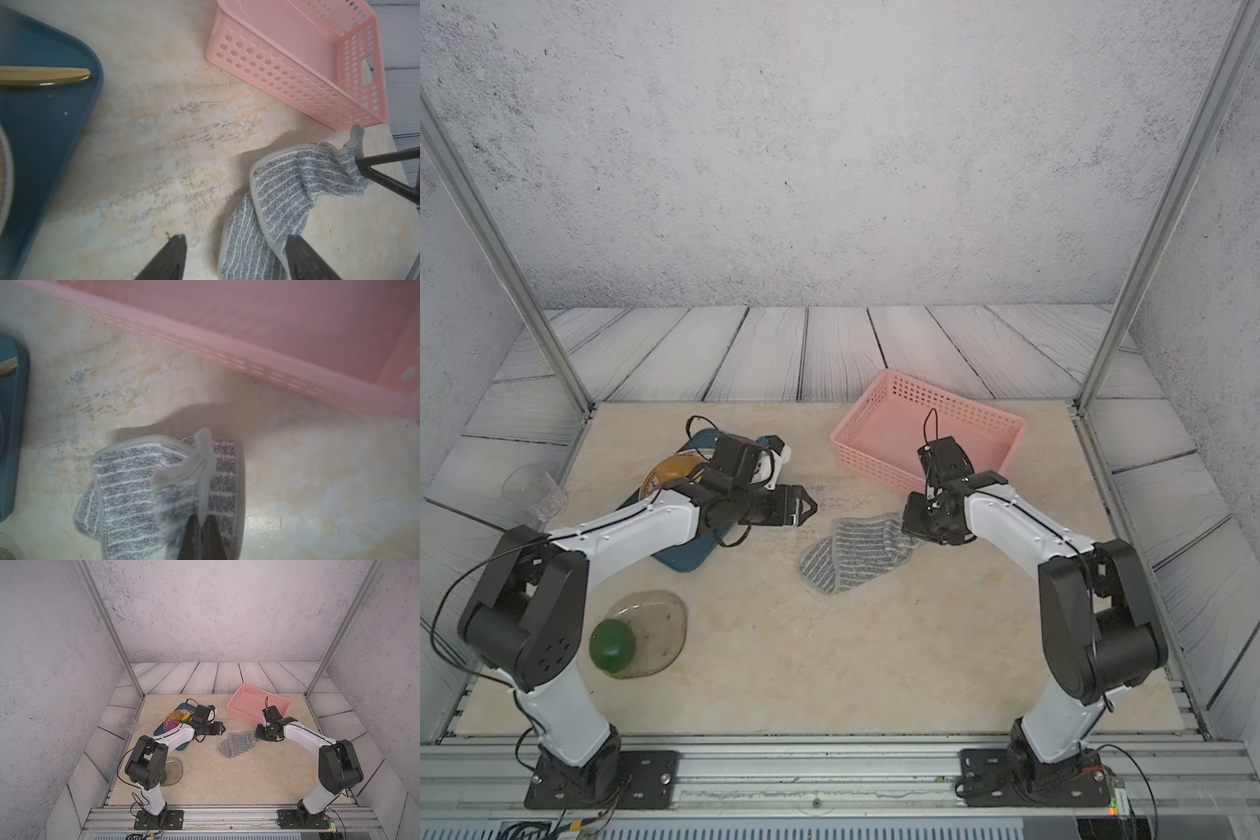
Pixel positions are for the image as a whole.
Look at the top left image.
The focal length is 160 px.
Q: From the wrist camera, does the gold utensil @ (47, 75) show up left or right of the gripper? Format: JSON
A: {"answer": "left"}
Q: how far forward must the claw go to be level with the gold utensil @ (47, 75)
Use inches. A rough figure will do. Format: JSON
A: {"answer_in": 4}
